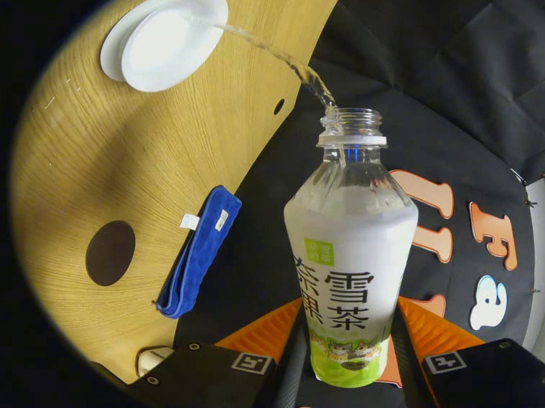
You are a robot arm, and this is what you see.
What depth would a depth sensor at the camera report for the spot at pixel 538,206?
80.9 cm
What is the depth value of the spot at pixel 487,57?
39.9 cm
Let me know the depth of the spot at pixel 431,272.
54.7 cm
